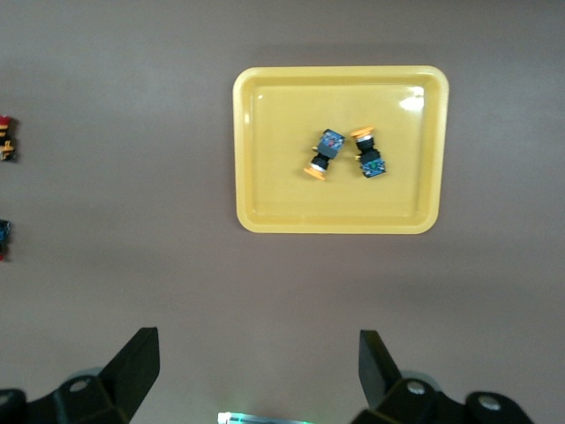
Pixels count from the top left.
Measured from the camera, the yellow tray @ 256,216 is 23.5 inches away.
Looking through the camera, pixel 68,252 is about 25.1 inches away.
Measured from the camera, the closer of pixel 152,177 and pixel 96,400 is pixel 96,400.
